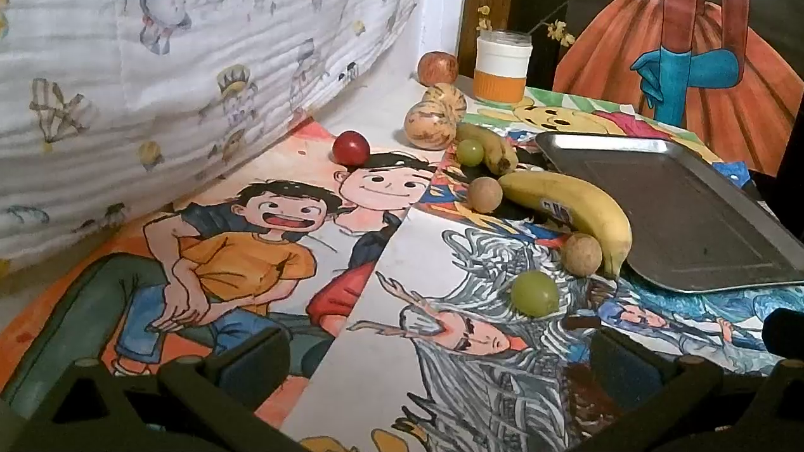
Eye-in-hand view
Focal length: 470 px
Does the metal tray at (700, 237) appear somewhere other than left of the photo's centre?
yes
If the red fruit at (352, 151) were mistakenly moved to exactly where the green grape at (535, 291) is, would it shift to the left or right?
right
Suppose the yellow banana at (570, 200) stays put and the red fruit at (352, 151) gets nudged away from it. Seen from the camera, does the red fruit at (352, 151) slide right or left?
left
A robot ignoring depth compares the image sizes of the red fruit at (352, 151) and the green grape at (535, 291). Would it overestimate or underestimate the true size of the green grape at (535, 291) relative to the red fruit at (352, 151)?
overestimate
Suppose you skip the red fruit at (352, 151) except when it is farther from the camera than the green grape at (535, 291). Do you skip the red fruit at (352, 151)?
no
